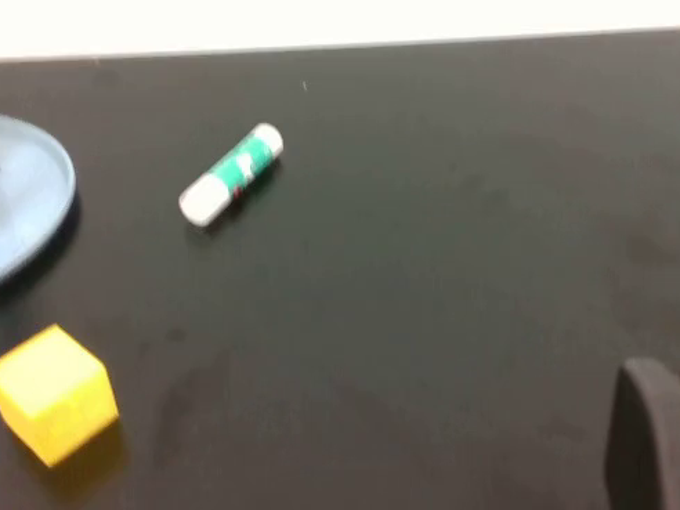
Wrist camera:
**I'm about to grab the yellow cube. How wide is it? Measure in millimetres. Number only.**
48

